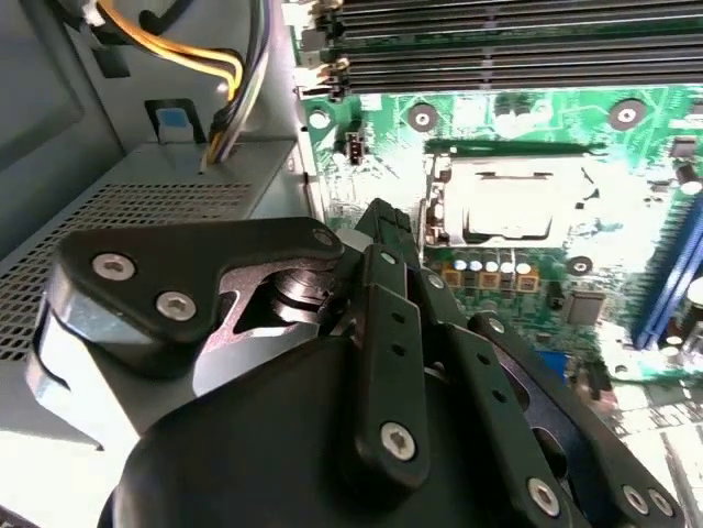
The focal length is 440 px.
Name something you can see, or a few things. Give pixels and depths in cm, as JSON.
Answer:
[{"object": "metal-framed socket", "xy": [438, 198], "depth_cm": 19.6}, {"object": "cpu", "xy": [508, 205], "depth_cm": 18.8}]

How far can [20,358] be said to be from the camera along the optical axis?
0.121 m

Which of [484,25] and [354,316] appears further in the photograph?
[484,25]

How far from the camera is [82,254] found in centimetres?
7.3

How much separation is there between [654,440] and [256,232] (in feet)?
0.813

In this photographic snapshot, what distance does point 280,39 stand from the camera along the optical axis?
0.174 meters

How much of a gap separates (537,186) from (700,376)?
167mm

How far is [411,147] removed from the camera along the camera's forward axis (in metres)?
0.186

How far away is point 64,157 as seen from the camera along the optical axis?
19.6 cm

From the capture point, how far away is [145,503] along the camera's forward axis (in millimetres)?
50

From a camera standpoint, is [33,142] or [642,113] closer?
[642,113]

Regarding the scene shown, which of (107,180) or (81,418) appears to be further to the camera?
(107,180)

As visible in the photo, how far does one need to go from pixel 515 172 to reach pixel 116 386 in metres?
0.163

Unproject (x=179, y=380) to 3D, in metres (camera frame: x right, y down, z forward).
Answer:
(-0.030, 0.021, 0.075)

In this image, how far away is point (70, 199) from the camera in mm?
203

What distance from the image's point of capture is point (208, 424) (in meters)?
0.061

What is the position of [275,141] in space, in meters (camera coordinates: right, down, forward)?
(-0.036, -0.057, 0.208)

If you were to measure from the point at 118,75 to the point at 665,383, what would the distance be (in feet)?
1.103
